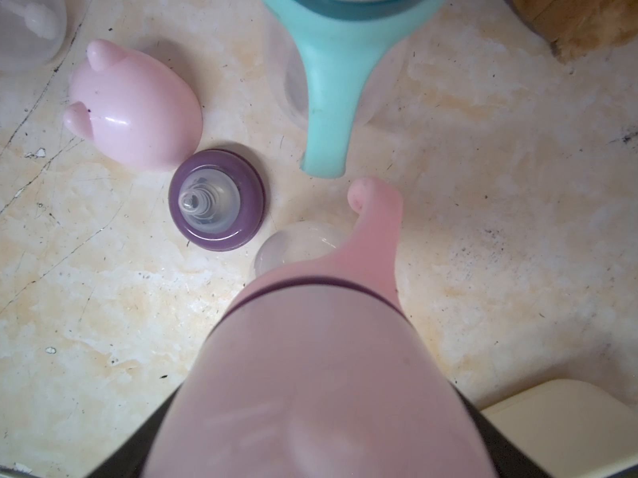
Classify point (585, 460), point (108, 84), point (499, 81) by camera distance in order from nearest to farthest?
point (108, 84) < point (585, 460) < point (499, 81)

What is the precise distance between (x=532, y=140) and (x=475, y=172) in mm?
47

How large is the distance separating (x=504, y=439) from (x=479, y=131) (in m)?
0.20

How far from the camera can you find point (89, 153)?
192 millimetres

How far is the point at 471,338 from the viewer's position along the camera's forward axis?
22.2 cm

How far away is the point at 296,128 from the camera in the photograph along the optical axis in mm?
198

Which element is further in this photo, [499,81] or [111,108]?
[499,81]

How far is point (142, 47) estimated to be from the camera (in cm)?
18.6

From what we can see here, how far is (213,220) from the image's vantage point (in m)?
0.17

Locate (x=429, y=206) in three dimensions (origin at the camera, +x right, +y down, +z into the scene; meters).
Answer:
(0.084, -0.023, 0.208)

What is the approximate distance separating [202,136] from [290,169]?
0.227 feet

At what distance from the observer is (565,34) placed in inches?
6.58

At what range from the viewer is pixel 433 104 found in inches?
7.82

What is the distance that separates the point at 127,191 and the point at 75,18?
0.379 feet

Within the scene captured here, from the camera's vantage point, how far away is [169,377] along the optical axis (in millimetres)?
215

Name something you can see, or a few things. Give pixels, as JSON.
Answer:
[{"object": "pink-capped bottle", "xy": [319, 351]}]

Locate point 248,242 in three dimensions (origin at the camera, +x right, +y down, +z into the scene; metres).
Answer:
(-0.055, 0.003, 0.206)

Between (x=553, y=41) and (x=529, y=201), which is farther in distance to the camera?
(x=529, y=201)
